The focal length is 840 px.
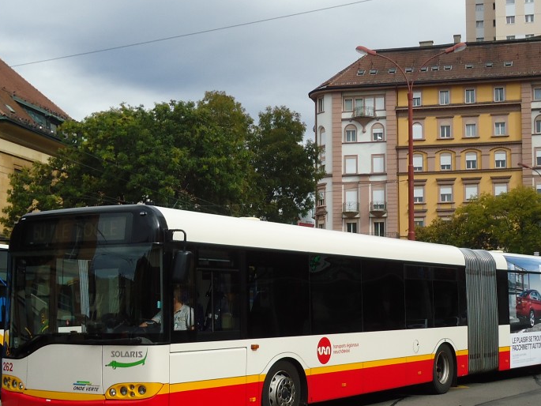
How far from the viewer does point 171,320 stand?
9515mm

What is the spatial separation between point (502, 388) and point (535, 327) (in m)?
3.13

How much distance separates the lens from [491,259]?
1842cm

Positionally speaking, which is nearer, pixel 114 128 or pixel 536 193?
pixel 114 128

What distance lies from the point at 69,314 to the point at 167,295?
1.24 meters

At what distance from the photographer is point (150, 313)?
9.41m

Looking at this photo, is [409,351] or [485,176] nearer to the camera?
[409,351]

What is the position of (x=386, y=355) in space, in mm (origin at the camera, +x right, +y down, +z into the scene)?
(1964, 2572, 13979)

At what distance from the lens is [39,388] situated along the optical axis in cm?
992

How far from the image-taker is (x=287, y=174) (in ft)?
174

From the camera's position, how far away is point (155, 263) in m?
9.50

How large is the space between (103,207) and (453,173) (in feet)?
231

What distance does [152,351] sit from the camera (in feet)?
30.5

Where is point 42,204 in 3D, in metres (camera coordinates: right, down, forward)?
(-9.82, 0.11, 36.95)

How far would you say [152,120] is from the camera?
35192mm

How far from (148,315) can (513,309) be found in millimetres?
11733

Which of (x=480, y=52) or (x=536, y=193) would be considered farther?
(x=480, y=52)

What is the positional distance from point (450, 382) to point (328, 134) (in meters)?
64.9

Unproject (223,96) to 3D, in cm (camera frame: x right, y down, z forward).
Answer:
(-275, -620, 4996)

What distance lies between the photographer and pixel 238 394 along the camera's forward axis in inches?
410

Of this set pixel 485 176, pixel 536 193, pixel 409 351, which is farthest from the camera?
pixel 485 176

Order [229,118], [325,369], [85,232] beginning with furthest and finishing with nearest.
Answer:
[229,118] > [325,369] > [85,232]

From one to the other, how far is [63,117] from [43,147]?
18.0 feet
